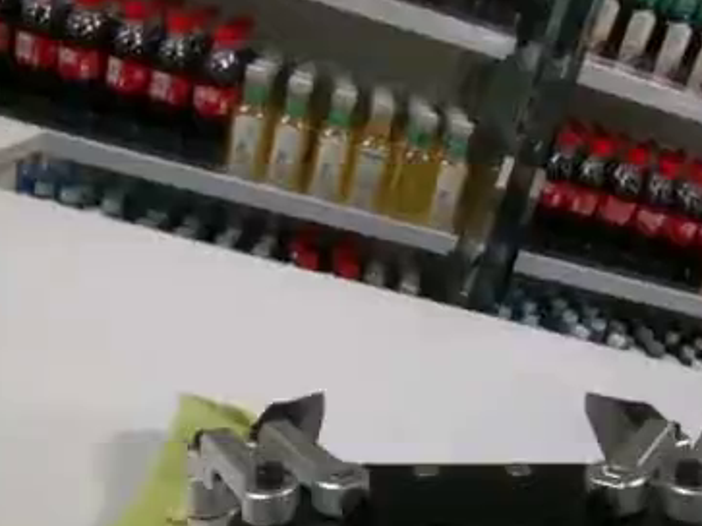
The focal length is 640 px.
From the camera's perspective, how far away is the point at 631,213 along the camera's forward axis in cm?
116.7

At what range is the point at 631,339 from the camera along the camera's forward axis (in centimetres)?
129.0

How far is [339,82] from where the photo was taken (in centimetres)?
117.9

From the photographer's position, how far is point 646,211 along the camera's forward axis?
45.85 inches

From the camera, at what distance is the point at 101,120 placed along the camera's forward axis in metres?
1.112

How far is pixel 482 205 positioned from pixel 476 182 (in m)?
0.065

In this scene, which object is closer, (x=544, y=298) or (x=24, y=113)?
(x=24, y=113)

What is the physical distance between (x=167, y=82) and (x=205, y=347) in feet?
2.404

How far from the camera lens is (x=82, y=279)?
518 mm

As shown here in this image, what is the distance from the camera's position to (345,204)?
1.155m

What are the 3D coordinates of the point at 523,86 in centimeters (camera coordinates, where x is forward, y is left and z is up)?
(100.4, -28.0, 28.7)

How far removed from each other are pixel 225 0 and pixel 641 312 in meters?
1.130

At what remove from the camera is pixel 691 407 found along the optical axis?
58.5cm

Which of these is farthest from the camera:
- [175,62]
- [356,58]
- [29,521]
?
[356,58]

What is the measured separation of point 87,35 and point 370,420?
35.05 inches

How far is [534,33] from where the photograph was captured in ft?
3.271

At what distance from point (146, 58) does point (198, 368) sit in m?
0.783

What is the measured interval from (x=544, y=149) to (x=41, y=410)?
2.795 ft

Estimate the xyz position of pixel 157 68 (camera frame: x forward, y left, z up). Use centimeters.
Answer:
(107.7, 31.3, 31.9)

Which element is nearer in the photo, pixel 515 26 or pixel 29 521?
pixel 29 521

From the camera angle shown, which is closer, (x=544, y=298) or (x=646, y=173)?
(x=646, y=173)

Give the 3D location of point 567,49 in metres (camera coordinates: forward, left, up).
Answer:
(0.976, -0.345, 0.340)

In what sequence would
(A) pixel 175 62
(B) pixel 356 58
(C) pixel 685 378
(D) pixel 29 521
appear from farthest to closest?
(B) pixel 356 58 → (A) pixel 175 62 → (C) pixel 685 378 → (D) pixel 29 521
